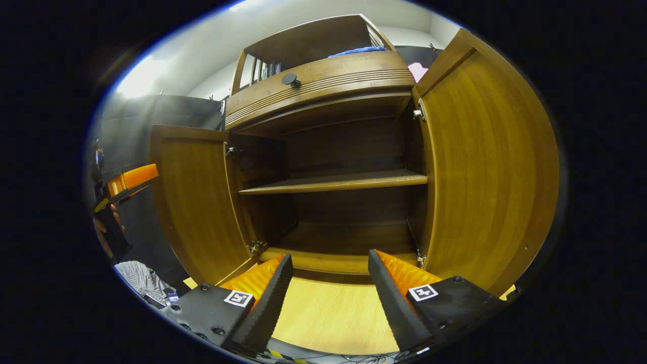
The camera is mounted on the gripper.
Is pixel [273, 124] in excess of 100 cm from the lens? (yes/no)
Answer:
No.
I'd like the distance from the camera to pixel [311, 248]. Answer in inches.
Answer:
About 21.7 in.
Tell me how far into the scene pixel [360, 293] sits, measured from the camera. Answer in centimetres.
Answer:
About 37.5 cm.
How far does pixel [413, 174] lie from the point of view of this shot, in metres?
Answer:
About 0.367 m.
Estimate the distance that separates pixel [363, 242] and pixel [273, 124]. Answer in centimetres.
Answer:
About 55.0 cm.
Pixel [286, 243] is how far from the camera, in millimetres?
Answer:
About 607 mm.
